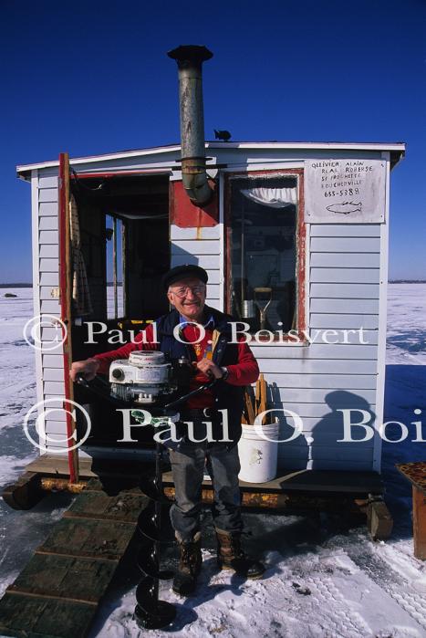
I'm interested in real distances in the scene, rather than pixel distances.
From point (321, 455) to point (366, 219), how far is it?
235cm

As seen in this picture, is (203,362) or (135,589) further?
(135,589)

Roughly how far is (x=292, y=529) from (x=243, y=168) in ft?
11.0

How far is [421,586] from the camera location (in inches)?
120

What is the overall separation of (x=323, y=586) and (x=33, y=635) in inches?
74.2

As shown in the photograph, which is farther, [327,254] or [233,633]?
[327,254]

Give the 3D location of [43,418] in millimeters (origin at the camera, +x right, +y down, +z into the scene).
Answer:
(-1821, 1067, 4715)

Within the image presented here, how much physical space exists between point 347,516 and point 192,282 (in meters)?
2.76

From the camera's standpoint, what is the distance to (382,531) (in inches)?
140

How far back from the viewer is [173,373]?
7.99ft

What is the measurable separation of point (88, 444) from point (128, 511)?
1.08 meters

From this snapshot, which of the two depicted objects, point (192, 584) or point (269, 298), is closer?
point (192, 584)

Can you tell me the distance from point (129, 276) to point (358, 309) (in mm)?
4902

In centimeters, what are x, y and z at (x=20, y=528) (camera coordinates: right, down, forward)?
(-168, 183, 384)

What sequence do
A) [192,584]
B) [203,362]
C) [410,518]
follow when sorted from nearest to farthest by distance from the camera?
[203,362] → [192,584] → [410,518]

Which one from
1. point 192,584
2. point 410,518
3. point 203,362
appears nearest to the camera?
point 203,362

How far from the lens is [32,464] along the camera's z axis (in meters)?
4.47

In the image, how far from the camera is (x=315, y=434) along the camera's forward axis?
4367mm

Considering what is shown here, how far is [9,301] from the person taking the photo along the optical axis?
43188 millimetres

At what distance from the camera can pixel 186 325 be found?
2.99m

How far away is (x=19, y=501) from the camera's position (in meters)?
4.09

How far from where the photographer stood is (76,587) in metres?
2.86

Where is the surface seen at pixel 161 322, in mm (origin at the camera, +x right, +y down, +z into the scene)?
(-358, 26, 3082)
